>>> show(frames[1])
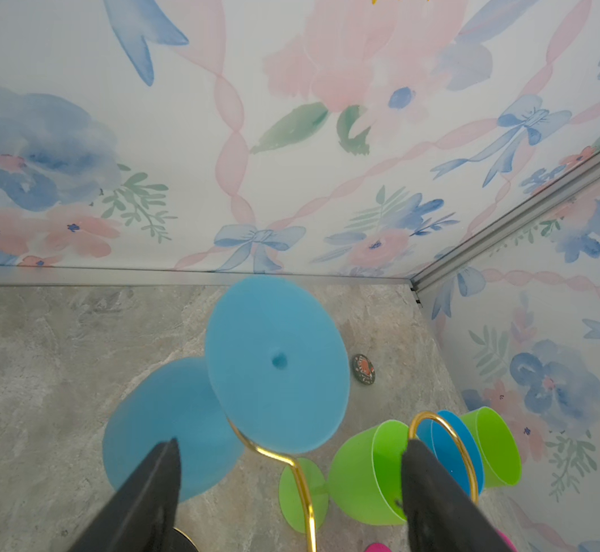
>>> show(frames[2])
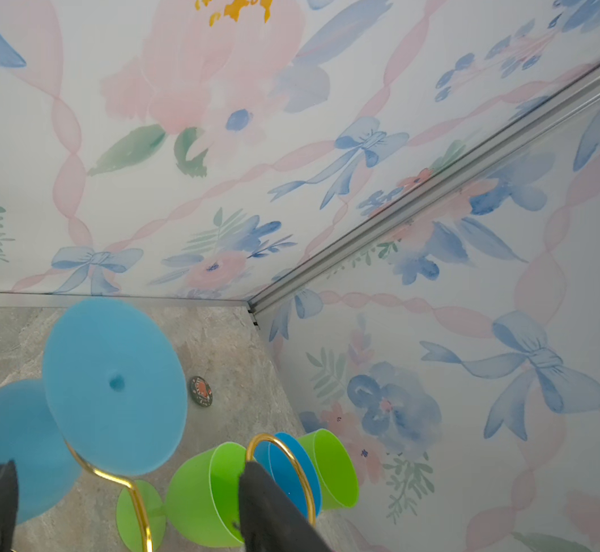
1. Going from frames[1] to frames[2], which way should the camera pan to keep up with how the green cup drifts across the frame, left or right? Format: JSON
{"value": "left"}
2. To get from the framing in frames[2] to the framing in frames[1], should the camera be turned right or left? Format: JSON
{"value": "left"}
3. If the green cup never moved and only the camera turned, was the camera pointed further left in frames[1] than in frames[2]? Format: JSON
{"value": "yes"}
